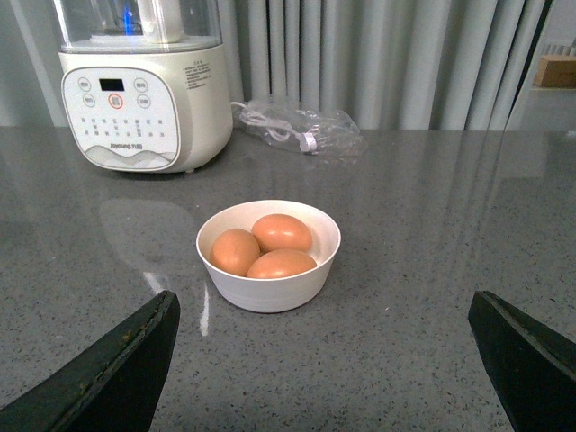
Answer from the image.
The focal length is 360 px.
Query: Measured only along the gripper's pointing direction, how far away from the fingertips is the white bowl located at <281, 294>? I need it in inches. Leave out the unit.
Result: 4.8
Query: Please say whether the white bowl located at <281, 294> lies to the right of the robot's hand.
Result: Nope.
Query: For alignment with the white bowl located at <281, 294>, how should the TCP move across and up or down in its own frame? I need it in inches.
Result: 0.5 to the left and 4.2 down
